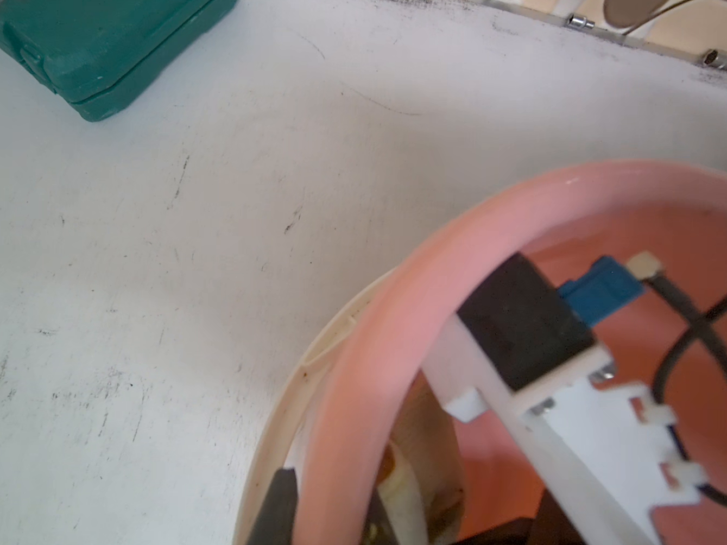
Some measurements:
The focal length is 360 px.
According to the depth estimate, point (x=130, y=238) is 256 mm from the camera.
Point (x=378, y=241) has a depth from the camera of 299 mm.
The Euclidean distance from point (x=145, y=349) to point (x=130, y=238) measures 80 mm.
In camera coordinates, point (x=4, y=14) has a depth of 221 mm.
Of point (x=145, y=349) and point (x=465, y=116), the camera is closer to point (x=145, y=349).
